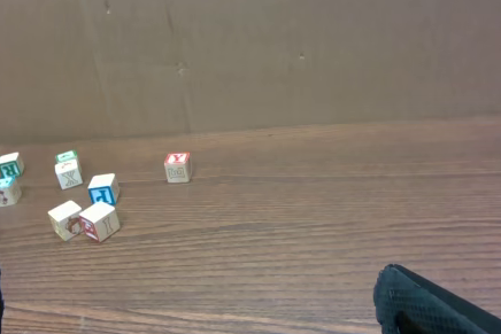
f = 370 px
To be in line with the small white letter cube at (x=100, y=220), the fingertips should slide eleven centimetres left.
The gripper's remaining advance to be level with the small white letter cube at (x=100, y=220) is twenty-seven centimetres.
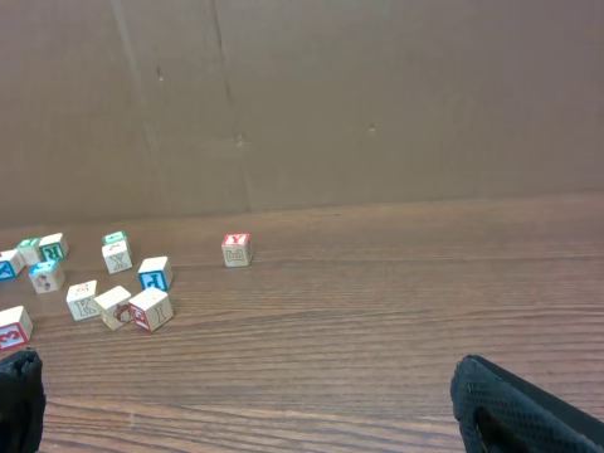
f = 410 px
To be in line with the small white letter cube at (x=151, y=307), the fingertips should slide eleven centimetres left.
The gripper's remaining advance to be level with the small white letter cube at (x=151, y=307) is twenty-seven centimetres.
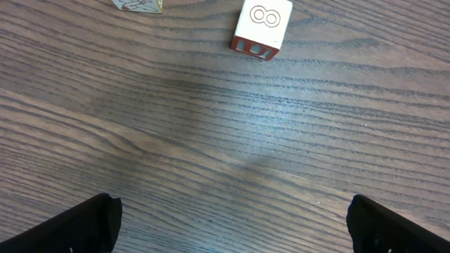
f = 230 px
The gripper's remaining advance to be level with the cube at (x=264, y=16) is eight centimetres.
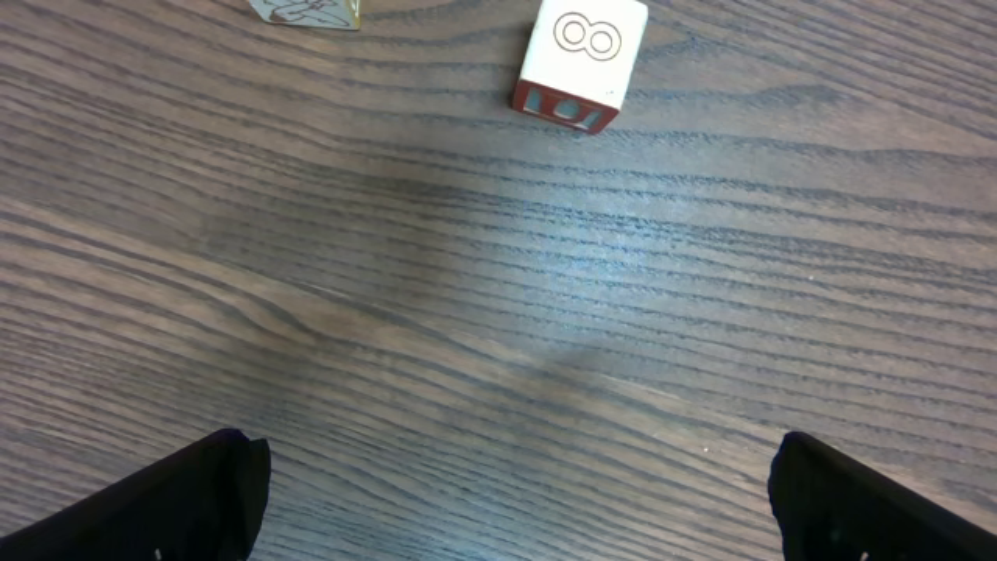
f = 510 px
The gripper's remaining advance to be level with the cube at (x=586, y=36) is eight centimetres.
